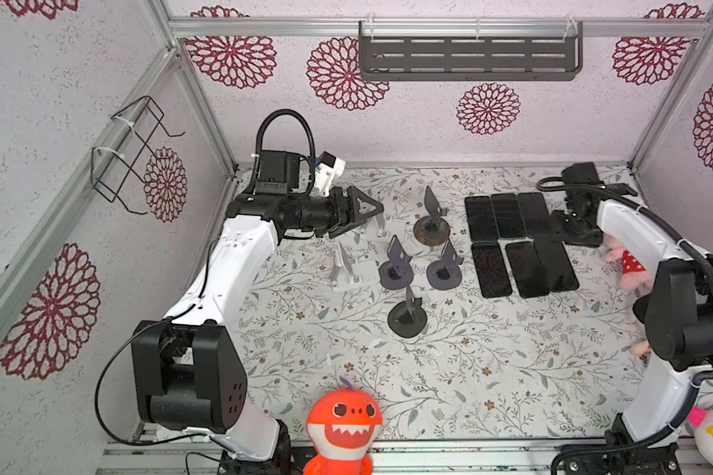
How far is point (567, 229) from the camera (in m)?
0.859
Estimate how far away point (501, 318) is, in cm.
94.4
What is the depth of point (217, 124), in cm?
115.7
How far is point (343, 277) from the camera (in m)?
0.989
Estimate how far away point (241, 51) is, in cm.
100.9
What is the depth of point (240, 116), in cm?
114.6
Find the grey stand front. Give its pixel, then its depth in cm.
(401, 321), 92.3 cm
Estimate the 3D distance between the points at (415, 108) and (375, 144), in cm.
17.0
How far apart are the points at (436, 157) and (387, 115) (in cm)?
20.5
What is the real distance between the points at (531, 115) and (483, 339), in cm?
61.5
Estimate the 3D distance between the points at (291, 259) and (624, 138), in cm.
96.7
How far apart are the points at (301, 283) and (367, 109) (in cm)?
48.1
